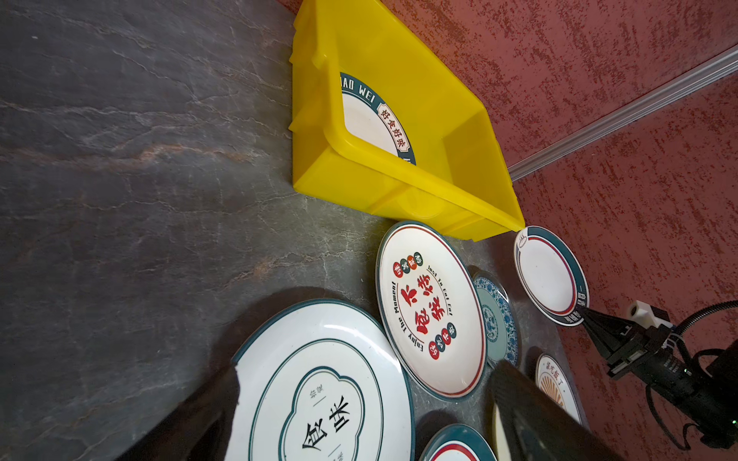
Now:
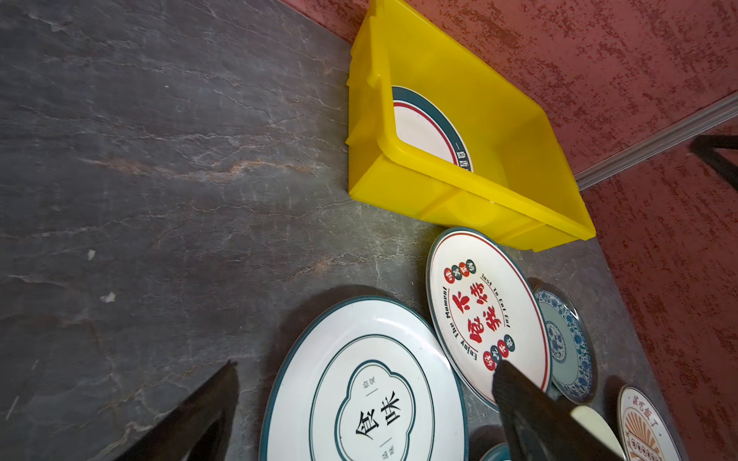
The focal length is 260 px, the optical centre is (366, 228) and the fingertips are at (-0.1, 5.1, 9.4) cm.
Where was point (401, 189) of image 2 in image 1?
[349, 184]
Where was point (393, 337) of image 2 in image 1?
[342, 339]
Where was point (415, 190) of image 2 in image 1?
[365, 185]
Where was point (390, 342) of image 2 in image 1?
[339, 344]
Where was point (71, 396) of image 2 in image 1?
out of view
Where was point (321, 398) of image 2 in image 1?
[262, 418]
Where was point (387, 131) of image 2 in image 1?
[335, 122]
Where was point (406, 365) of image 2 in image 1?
[355, 366]
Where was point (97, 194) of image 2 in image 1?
out of view
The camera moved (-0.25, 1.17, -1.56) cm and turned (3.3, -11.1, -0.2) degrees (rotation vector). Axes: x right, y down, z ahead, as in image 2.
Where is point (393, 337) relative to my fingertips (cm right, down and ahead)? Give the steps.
Same point in image 1: (342, 339)
Lens distortion: small
Without the rotation = (342, 339) rotated by (-3.3, 11.1, 0.2) degrees = (392, 357)
Disparity in y = 357 − 337 = 20 px
Pixels from centre = 357 − 228 = 129 px
Depth = (focal length × move down − pixels from centre × move ahead) / disparity = (260 × 1.17 − 129 × (-1.56)) / 20 = (304.2 − (-201.24)) / 20 = 505.44 / 20 = 25.3 cm
Right of the camera ≈ 2.6 cm
Down from the camera ≈ 9.8 cm
Offset = (right, down, depth) − fingertips = (2.6, 9.8, 25.3) − (-0.1, 5.1, 9.4) = (2.7, 4.7, 15.9) cm
Between the fingers? no
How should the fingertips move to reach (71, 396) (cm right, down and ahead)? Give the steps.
Same point in image 1: out of view, so can't triangulate
Depth ≈ 14.1 cm
Right of the camera ≈ -16.1 cm
Down from the camera ≈ 8.5 cm
Offset = (right, down, depth) − fingertips = (-16.1, 8.5, 14.1) − (-0.1, 5.1, 9.4) = (-16.0, 3.4, 4.7) cm
Between the fingers? no
